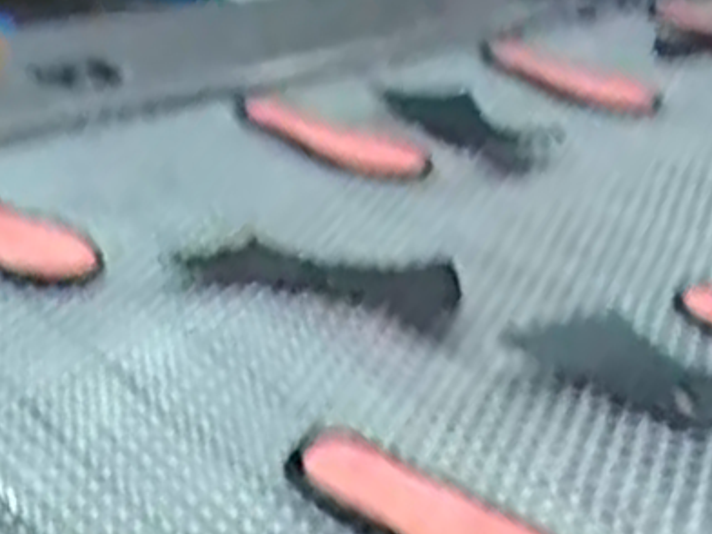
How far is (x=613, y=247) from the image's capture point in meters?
1.088

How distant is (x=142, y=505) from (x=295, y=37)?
1064 millimetres

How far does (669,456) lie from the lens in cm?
80.0

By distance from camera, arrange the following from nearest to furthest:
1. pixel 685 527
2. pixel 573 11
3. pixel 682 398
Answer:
pixel 685 527 → pixel 682 398 → pixel 573 11

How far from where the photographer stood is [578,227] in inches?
44.71

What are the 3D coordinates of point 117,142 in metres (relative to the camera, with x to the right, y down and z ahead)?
(-0.210, -0.109, 1.221)

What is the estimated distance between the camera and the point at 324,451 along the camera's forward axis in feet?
2.649

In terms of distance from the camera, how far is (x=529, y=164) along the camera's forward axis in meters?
1.240

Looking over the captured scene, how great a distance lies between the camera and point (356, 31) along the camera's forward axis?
5.468 ft

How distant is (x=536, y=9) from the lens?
5.632 feet

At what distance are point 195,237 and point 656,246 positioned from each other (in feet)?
1.157

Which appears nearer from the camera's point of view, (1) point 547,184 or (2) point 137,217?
(2) point 137,217

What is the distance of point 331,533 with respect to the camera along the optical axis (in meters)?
0.754

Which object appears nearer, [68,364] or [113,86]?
[68,364]

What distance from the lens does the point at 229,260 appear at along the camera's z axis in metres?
1.066

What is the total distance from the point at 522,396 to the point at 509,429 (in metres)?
0.033

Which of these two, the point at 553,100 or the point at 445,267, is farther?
the point at 553,100

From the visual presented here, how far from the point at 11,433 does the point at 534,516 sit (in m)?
0.302

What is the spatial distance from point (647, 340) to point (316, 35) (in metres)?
0.907

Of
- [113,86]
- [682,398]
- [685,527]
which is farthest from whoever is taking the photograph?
[113,86]

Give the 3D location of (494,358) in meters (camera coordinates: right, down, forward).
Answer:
(0.089, 0.059, 0.908)

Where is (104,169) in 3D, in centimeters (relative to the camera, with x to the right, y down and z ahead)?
(-21.0, -8.1, 115.7)

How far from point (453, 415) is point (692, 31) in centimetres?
100.4
